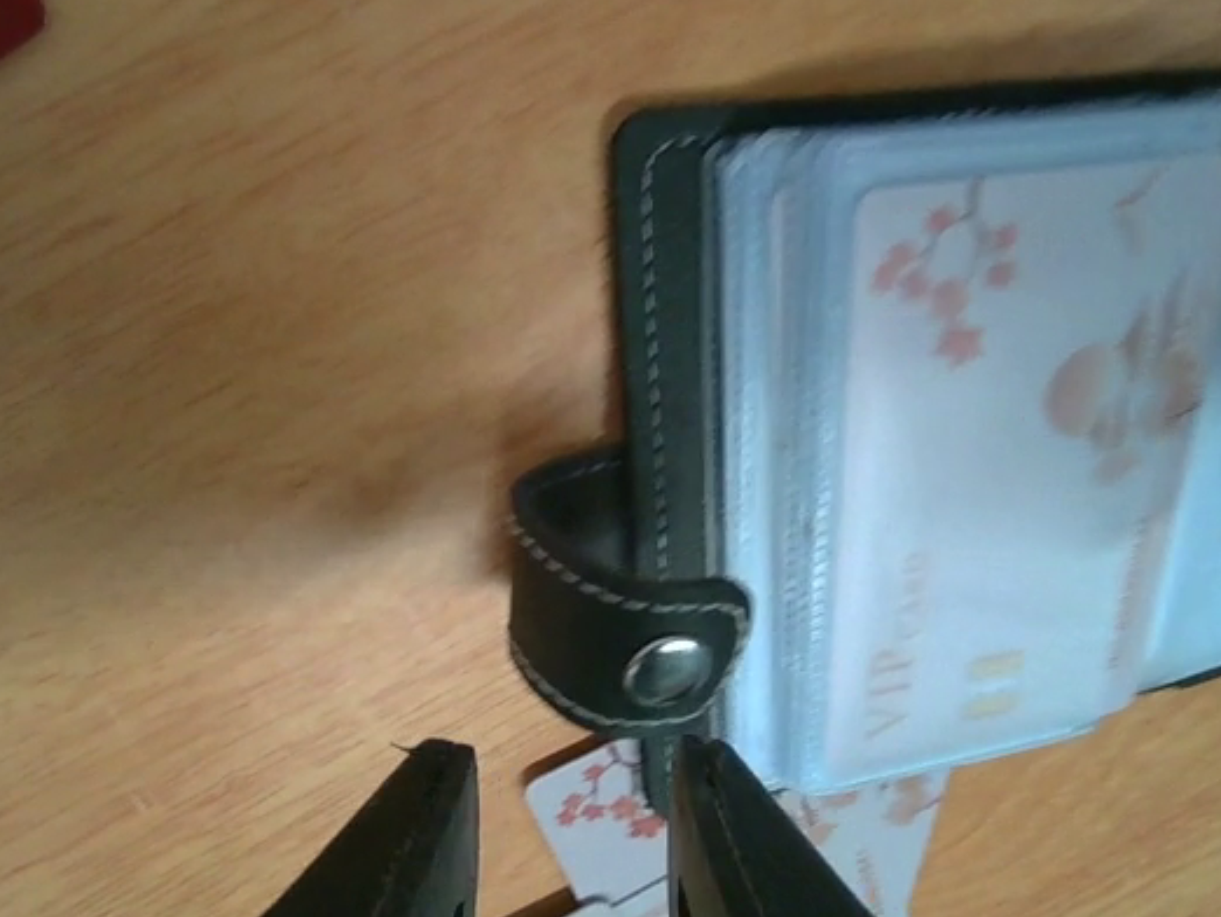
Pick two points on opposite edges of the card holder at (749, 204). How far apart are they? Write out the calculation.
Actual size ≈ 9.8 cm
Edge pixels: (901, 95), (944, 765)
Size in the image = √((944 − 901)² + (765 − 95)²) = 671 px
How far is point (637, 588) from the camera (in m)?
0.098
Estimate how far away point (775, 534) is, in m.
0.121
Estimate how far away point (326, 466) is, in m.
0.113
